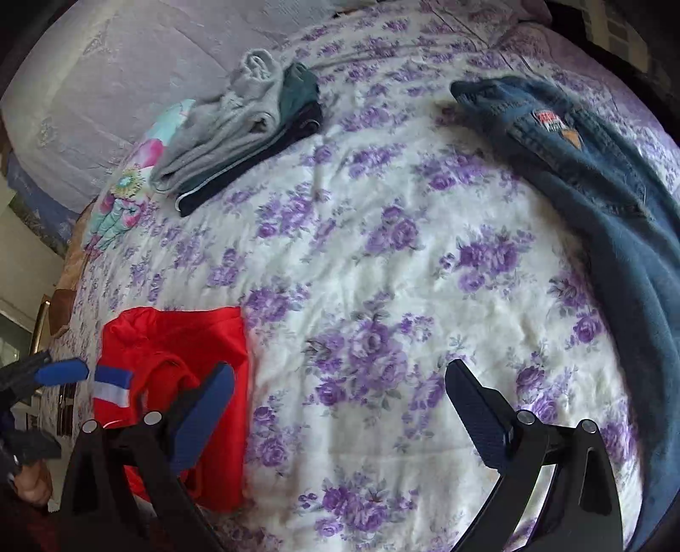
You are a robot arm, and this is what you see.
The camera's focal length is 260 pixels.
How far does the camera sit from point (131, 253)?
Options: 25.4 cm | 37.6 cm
37.6 cm
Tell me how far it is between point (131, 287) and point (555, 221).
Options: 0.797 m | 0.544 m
0.544 m
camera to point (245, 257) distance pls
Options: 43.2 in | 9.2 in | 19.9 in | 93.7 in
9.2 in
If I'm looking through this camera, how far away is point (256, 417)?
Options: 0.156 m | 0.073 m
0.156 m
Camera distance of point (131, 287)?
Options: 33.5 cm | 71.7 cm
33.5 cm
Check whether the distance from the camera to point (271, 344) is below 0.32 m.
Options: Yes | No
Yes
